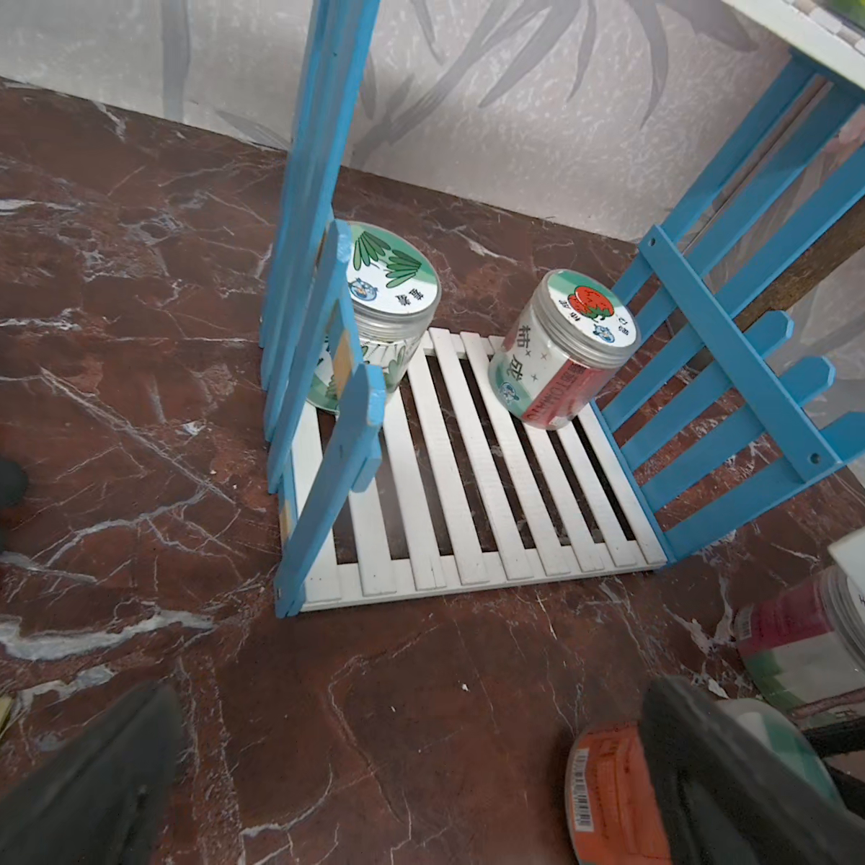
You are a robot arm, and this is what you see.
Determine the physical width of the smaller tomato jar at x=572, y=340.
roughly 3.0 in

